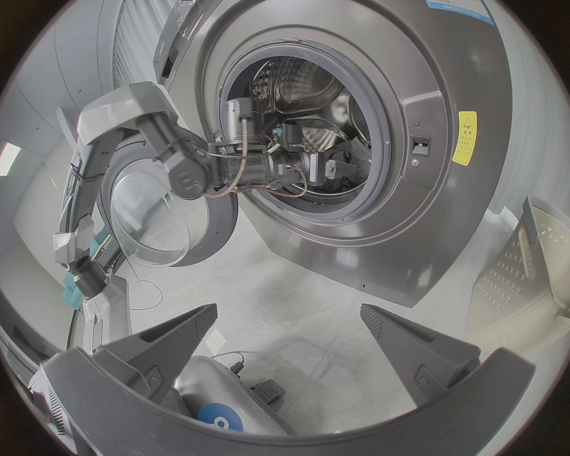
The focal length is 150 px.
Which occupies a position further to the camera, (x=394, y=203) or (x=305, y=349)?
(x=305, y=349)

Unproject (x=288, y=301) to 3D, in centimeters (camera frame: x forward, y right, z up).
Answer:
(54.1, 1.2, -27.4)

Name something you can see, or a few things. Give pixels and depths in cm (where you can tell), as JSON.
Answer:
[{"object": "floor", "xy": [309, 309], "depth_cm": 49.3}, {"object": "basket", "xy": [534, 266]}, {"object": "washing machine", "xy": [451, 90]}, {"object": "open door", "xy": [149, 213]}]

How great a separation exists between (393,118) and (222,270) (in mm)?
879

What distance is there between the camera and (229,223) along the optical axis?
1.440 ft

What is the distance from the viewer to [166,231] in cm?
39.3

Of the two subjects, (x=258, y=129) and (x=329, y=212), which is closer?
(x=258, y=129)

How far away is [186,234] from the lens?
13.09 inches

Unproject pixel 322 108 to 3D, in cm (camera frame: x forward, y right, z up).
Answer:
(37.5, 11.1, 35.0)

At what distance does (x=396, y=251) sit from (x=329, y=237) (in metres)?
0.15

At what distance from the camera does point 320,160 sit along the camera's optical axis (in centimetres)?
23.4

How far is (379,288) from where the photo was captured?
36.9 cm

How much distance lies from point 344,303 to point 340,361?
183 mm

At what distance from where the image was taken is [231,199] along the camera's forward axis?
401 millimetres

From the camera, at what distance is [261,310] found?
0.55 m

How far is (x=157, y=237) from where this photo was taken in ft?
1.32

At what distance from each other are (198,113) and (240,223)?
2.644 feet

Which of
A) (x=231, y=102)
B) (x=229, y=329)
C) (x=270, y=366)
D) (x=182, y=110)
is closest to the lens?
(x=231, y=102)
